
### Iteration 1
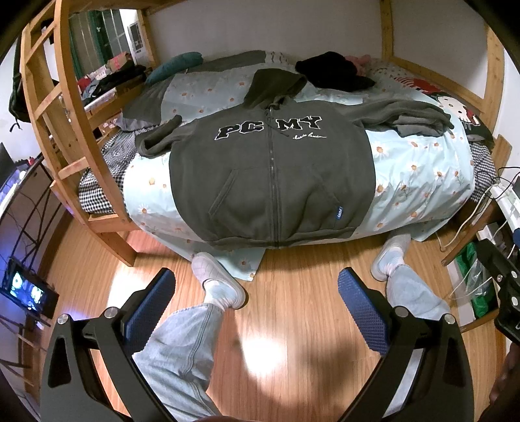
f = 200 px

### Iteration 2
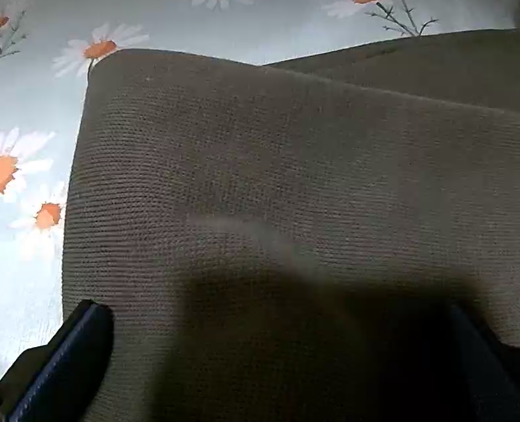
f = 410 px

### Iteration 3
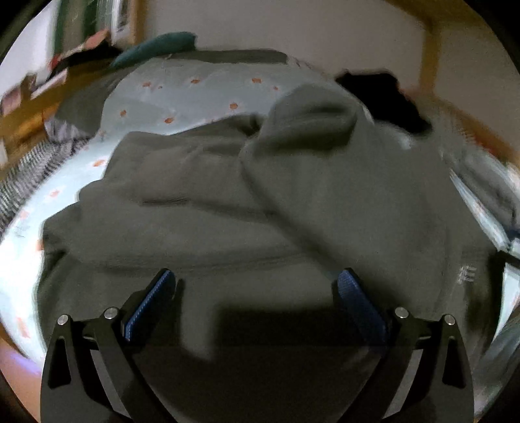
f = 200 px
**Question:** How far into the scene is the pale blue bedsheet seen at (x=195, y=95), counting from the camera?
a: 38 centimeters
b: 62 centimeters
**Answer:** a

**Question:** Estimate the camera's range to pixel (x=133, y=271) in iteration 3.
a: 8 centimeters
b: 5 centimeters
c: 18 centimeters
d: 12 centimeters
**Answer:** d

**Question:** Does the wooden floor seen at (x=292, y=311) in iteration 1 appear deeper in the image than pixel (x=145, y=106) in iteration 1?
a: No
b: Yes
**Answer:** a

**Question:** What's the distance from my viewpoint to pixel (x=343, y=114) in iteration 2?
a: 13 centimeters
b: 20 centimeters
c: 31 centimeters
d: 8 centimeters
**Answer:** a

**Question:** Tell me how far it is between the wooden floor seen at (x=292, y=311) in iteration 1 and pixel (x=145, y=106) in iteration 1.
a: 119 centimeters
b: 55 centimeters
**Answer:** a

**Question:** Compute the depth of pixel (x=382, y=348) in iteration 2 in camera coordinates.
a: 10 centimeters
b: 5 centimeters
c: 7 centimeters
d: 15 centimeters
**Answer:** a

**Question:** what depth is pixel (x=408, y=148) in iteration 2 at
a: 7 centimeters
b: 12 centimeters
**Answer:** b

